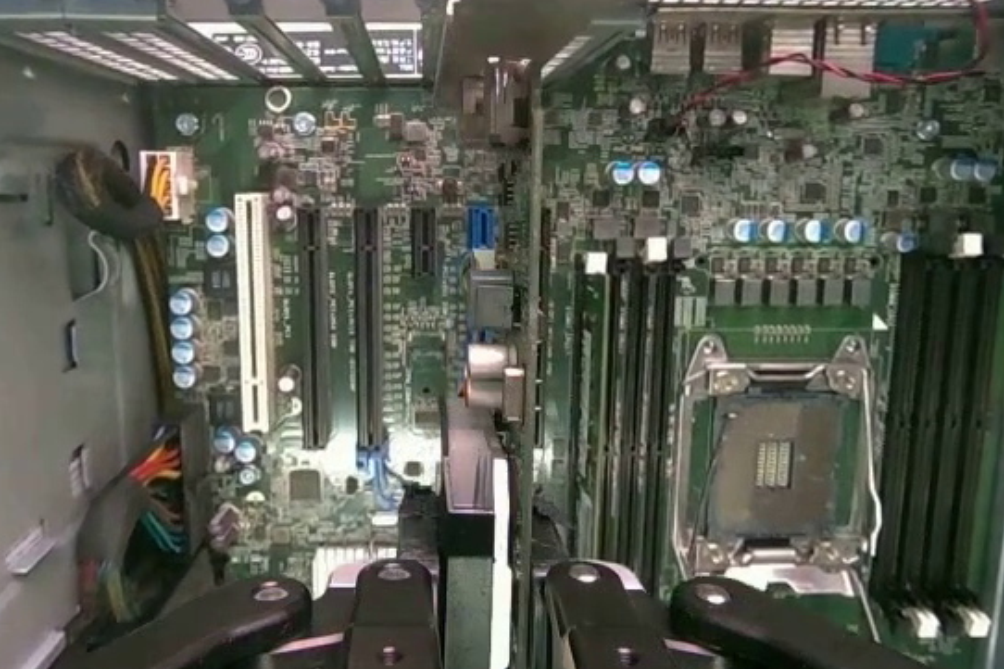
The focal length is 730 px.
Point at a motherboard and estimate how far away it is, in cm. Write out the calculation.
Position in the image: (773, 264)
Edge pixels: (170, 272), (995, 371)
Size in the image = sqrt((995 - 170)^2 + (371 - 272)^2) = 831 px
Physical size ≈ 31.6 cm
Depth = focal length * physical size / size in the image = 730 * 31.6 / 831 = 27.8 cm
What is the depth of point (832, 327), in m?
0.28
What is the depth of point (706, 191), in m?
0.27
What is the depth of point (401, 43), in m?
0.19
